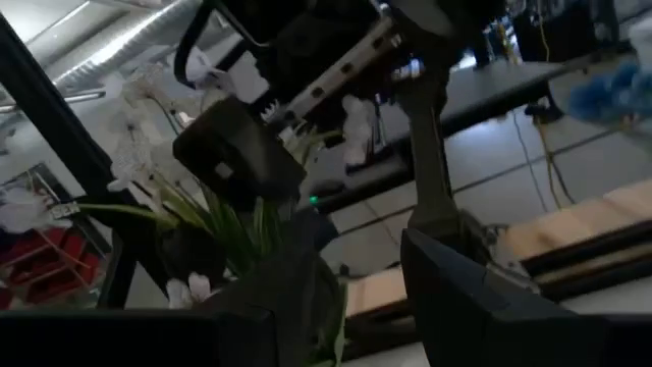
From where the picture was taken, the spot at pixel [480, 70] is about 113.9cm away.
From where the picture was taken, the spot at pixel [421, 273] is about 8.8cm away.
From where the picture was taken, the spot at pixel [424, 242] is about 9.1cm away.
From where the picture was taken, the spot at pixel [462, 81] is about 112.3cm away.
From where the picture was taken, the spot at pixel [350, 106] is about 19.9cm away.
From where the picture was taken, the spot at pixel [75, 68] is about 395.8cm away.
